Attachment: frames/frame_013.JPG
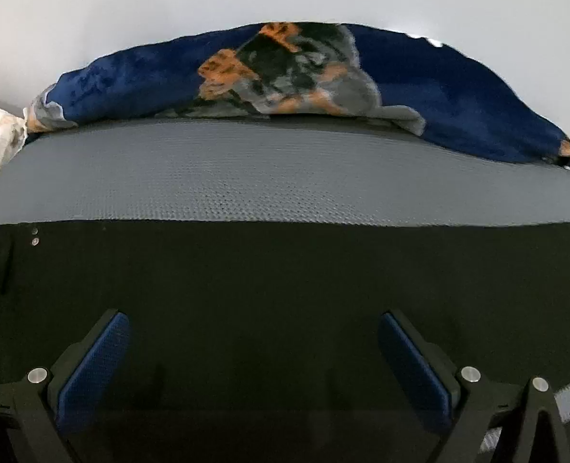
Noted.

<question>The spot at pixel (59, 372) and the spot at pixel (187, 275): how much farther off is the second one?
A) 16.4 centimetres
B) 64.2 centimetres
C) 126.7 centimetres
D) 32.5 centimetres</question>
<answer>A) 16.4 centimetres</answer>
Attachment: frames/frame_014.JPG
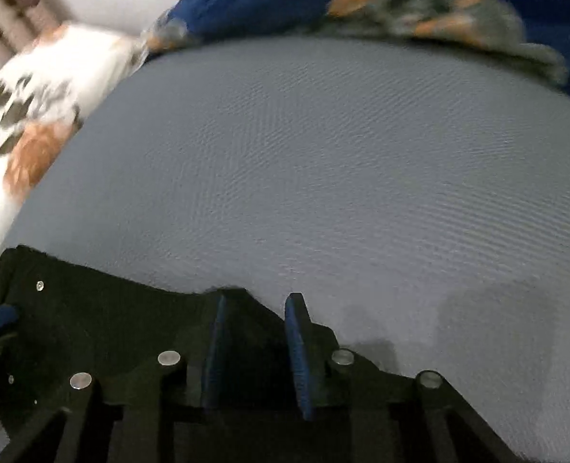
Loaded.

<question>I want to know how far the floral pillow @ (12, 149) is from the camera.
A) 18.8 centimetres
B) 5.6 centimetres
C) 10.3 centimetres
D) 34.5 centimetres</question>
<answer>D) 34.5 centimetres</answer>
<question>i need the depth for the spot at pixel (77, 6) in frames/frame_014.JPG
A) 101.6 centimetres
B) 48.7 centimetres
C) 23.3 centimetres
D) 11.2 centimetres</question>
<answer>B) 48.7 centimetres</answer>
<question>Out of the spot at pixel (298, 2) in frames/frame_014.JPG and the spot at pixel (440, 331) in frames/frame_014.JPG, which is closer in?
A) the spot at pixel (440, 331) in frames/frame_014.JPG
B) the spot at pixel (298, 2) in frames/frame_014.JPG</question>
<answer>A) the spot at pixel (440, 331) in frames/frame_014.JPG</answer>
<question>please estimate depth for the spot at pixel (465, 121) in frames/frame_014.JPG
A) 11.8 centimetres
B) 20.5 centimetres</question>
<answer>B) 20.5 centimetres</answer>
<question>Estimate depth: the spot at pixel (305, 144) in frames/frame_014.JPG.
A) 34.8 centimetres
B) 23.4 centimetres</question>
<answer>B) 23.4 centimetres</answer>
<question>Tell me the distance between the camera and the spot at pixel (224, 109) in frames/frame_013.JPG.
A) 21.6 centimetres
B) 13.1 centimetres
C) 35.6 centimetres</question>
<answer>C) 35.6 centimetres</answer>
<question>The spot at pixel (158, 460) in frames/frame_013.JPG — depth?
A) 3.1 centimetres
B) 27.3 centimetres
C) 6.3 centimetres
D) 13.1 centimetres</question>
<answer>D) 13.1 centimetres</answer>
